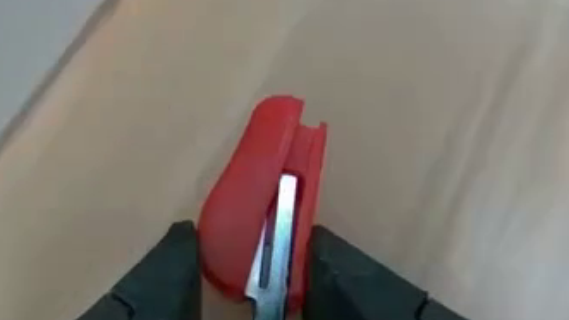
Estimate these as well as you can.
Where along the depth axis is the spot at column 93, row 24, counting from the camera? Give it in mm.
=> 161 mm
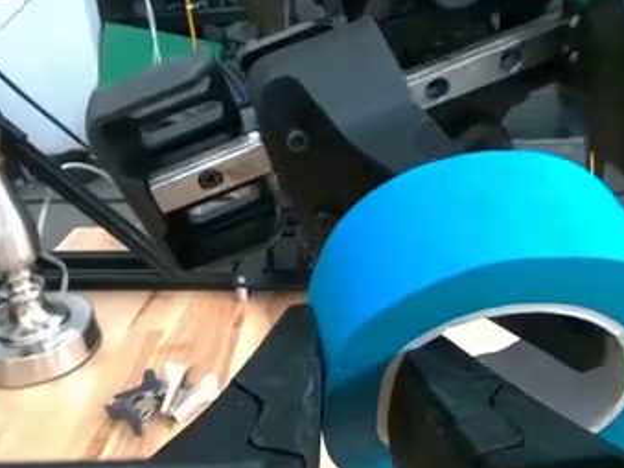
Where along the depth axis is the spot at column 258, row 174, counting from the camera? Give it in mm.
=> 153 mm
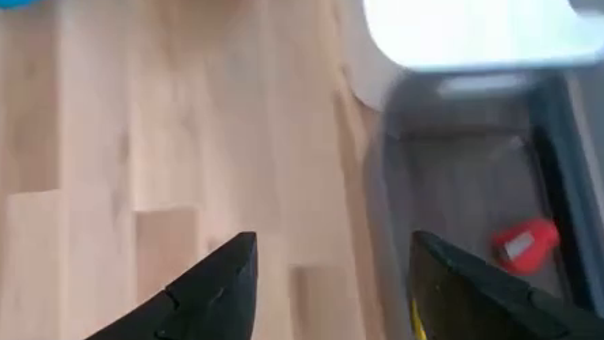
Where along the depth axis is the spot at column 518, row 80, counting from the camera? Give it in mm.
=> 246 mm
